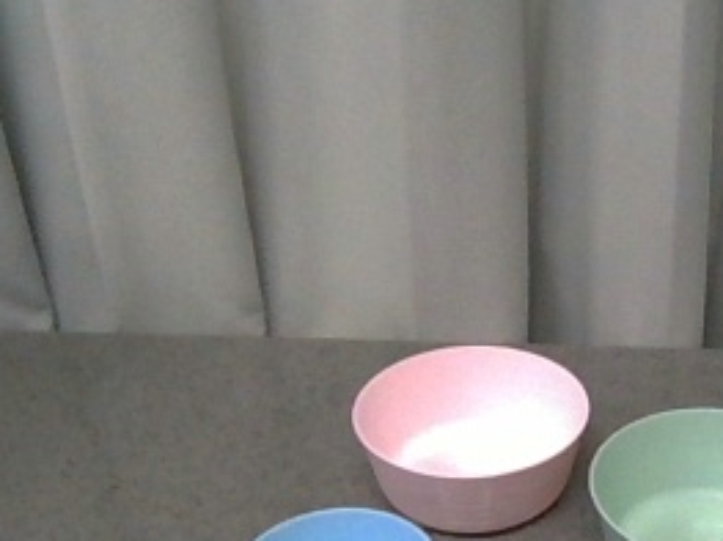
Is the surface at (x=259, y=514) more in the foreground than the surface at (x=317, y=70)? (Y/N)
Y.
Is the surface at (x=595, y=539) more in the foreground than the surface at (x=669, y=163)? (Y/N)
Y.
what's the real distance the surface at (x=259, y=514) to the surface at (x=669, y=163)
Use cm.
30.3 centimeters.
